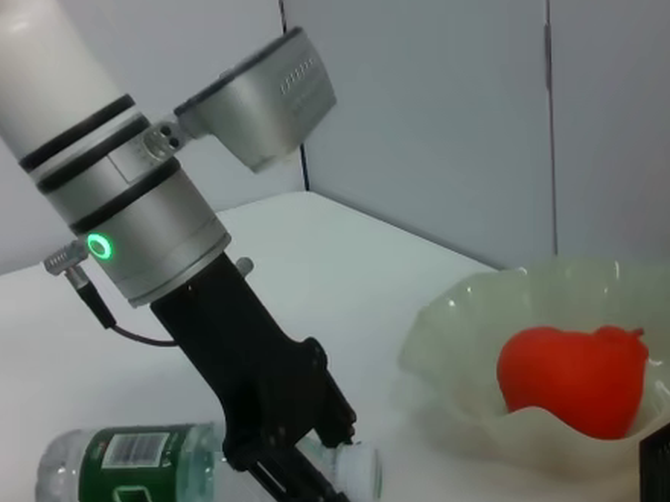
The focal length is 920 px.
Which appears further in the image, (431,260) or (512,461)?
(431,260)

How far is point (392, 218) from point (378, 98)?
12.2 cm

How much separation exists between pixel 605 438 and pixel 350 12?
0.507 m

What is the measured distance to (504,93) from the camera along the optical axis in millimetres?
717

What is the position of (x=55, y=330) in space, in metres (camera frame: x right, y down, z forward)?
(-0.228, 0.065, 0.776)

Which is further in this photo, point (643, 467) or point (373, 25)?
point (373, 25)

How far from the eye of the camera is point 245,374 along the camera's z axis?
1.414ft

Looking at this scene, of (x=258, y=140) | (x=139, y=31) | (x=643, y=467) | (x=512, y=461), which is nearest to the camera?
(x=643, y=467)

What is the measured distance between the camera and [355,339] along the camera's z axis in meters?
0.697

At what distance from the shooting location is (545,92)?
678mm

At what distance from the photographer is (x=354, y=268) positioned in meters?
0.826

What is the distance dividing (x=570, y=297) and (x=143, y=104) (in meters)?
0.504

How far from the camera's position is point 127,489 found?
46.9 cm

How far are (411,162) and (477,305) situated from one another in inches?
10.37

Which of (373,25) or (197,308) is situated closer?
(197,308)

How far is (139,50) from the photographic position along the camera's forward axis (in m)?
0.925

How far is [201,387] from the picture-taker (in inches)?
25.97

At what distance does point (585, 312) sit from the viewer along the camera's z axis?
2.076ft

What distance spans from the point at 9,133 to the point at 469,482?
0.302m

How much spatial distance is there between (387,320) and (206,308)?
1.034 feet

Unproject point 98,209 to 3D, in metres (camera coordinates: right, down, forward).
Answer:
(-0.104, -0.019, 0.415)

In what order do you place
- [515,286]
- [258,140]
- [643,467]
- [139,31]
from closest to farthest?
[643,467] → [258,140] → [515,286] → [139,31]

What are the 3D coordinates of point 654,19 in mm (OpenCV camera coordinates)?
(202, -147, 574)
